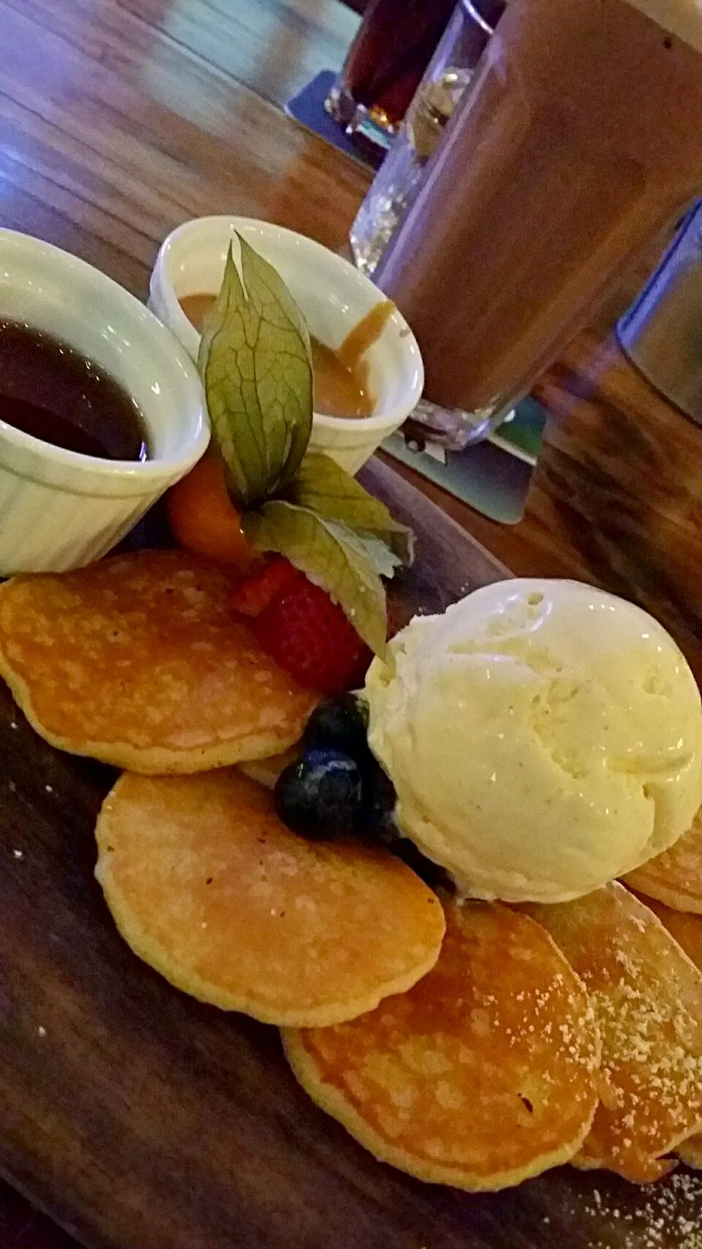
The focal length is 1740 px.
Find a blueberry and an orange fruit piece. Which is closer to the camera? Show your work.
Blueberry: pixel (320, 793), depth ≈ 30.4 cm
Orange fruit piece: pixel (209, 516), depth ≈ 33.6 cm
Depths: 30.4 < 33.6
Closer to the camera: blueberry
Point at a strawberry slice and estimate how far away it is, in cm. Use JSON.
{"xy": [312, 639], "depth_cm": 32.1}
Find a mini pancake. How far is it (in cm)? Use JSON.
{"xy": [257, 901], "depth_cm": 29.3}
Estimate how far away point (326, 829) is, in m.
0.307
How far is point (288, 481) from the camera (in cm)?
33.0
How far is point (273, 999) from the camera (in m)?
0.282
